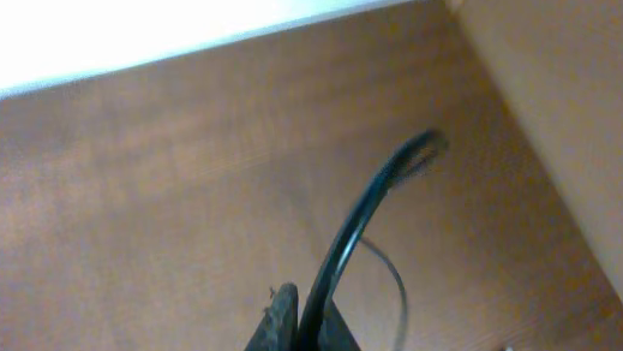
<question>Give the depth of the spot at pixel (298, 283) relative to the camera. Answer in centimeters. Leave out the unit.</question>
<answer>36.2</answer>
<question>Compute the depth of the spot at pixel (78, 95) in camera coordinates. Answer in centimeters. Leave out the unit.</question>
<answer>38.8</answer>
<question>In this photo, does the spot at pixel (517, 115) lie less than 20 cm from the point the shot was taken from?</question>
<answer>no</answer>
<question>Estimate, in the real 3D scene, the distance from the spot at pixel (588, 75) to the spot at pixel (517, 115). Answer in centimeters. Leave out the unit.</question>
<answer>9.5</answer>
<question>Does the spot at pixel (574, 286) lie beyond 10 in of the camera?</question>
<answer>yes</answer>
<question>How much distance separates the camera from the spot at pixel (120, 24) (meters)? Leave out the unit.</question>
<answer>0.354</answer>
